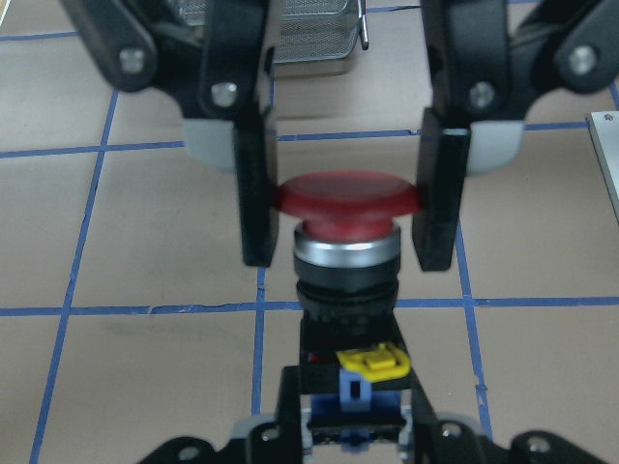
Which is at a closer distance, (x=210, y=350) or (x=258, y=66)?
(x=258, y=66)

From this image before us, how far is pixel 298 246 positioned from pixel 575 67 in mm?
75

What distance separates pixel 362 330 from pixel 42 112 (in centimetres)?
72.3

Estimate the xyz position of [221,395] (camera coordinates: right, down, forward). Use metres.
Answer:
(-0.104, 0.179, 0.494)

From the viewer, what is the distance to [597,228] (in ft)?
1.766

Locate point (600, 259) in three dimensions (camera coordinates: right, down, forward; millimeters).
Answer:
(329, 32, 524)

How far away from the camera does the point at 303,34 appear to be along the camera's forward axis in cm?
67.7

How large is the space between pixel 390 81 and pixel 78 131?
455 millimetres

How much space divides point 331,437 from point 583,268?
0.500 metres

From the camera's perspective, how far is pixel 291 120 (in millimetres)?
635

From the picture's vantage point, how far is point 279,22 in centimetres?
9.8

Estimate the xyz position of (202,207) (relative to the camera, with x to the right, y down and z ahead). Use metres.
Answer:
(-0.149, -0.032, 0.588)

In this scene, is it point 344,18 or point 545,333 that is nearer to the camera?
point 545,333

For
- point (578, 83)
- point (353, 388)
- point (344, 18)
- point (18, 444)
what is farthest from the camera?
point (344, 18)

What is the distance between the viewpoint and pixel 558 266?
0.525 meters

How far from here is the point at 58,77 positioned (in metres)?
0.697

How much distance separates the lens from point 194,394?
1.628 ft

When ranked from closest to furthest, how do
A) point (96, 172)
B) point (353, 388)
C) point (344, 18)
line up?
point (353, 388) → point (96, 172) → point (344, 18)

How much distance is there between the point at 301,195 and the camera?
0.117 m

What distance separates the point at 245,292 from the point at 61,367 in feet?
0.744

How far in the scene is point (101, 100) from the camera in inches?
26.50

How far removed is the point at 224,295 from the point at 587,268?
424mm

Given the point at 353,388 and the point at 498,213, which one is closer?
the point at 353,388
